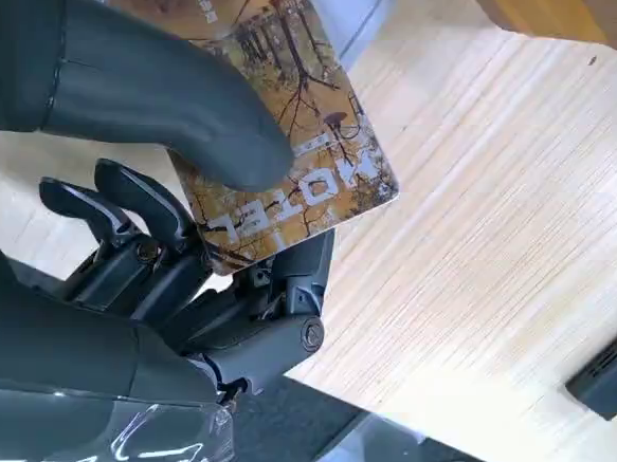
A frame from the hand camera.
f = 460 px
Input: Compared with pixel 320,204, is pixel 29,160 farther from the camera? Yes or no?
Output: yes
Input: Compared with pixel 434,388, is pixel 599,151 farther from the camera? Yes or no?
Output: no
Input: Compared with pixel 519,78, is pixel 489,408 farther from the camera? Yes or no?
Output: yes
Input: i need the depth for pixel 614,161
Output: 24.9 cm
